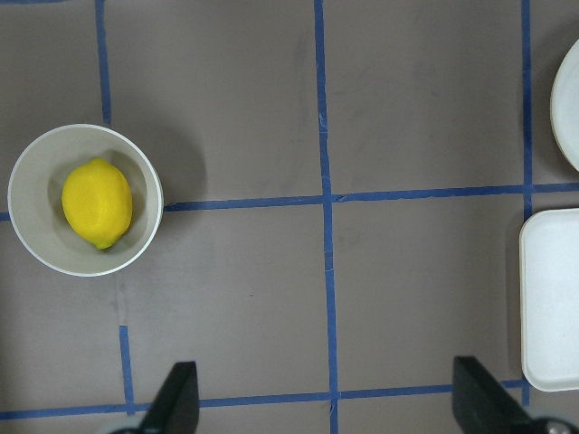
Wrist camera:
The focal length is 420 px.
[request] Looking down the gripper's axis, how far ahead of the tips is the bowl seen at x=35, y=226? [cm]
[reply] Around 27.6 cm forward.
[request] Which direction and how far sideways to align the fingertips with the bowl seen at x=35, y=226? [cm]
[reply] Maybe 27.7 cm to the left.
